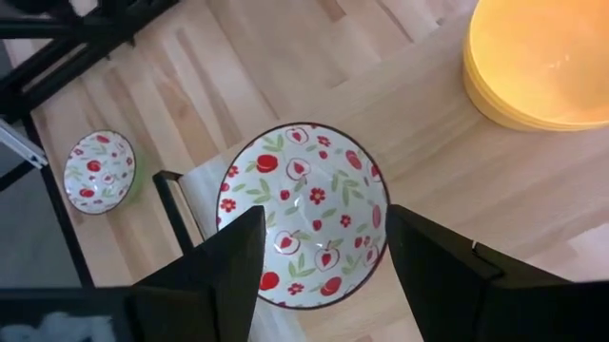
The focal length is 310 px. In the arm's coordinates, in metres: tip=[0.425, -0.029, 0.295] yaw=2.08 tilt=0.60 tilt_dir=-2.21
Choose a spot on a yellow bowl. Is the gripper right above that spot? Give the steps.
Yellow bowl: at (538, 48)
Going straight down, the gripper lands at: (374, 227)
Offset right in the image ~ 0.134 m
Offset up in the image ~ 0.133 m
Image right, in the arm's axes = (cos(yaw), sin(yaw)) = (cos(2.08), sin(2.08)) = (-0.487, 0.873)
Image up, in the arm's axes = (-sin(yaw), cos(yaw)) = (-0.873, -0.487)
Move = offset right * image right + offset up * image up = 0.134 * (-0.487, 0.873) + 0.133 * (-0.873, -0.487) = (-0.181, 0.052) m
Goal = tip + move = (0.425, -0.029) + (-0.181, 0.052) = (0.244, 0.023) m
Length of the move = sqrt((-0.181)**2 + 0.052**2) = 0.188 m
Lined up (within 0.02 m)? 0.188 >= 0.02, so no
